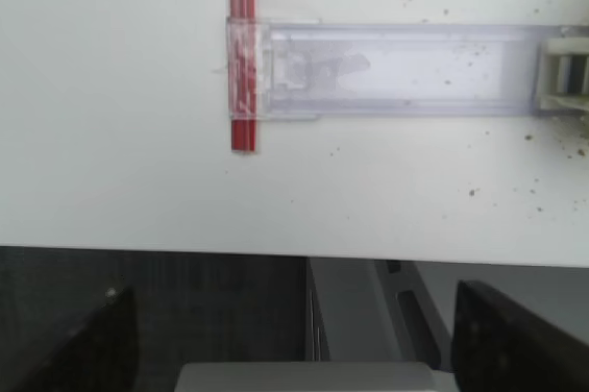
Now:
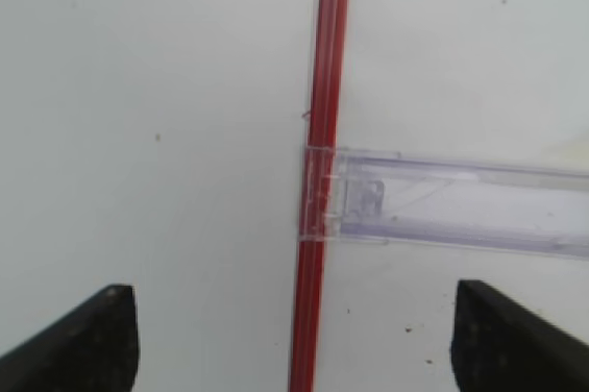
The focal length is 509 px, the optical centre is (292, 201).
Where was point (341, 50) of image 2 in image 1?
out of view
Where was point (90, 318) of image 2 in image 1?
on the gripper
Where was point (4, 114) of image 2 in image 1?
out of view
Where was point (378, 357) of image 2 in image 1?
out of view
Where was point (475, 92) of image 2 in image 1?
out of view
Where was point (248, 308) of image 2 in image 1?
out of view
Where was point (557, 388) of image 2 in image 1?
on the gripper
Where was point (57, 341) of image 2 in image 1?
on the gripper
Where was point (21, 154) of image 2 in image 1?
out of view
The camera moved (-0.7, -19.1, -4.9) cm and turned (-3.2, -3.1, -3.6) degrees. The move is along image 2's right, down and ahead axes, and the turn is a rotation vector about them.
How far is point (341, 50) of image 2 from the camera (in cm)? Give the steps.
Same point in image 1: out of view, so can't triangulate
Estimated depth ≈ 18.8 cm
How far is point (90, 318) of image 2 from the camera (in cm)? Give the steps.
Same point in image 1: it moves with the camera, so can't triangulate
Estimated depth ≈ 9.8 cm
